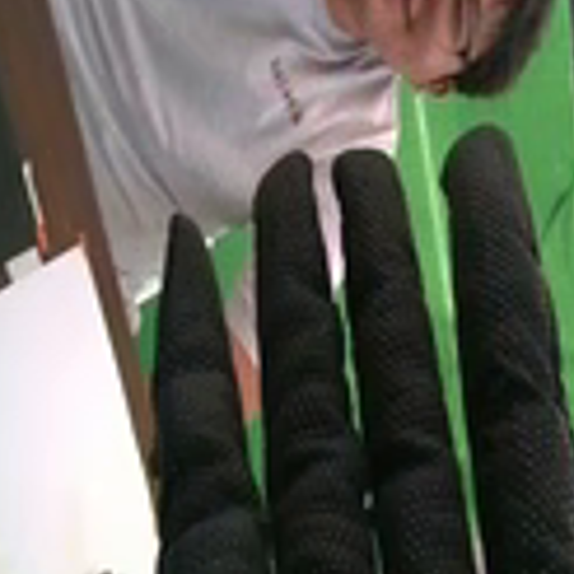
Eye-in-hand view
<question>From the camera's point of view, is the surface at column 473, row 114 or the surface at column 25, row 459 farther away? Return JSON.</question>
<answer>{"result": "surface at column 473, row 114"}</answer>
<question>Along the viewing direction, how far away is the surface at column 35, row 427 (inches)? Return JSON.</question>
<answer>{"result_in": 13.2}</answer>
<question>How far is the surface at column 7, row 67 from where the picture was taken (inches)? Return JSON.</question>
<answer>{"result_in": 15.6}</answer>
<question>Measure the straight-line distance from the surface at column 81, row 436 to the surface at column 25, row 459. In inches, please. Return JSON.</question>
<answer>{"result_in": 2.7}</answer>
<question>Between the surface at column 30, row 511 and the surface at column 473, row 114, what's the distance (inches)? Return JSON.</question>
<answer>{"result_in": 50.5}</answer>
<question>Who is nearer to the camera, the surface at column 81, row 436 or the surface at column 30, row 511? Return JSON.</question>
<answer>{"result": "surface at column 30, row 511"}</answer>
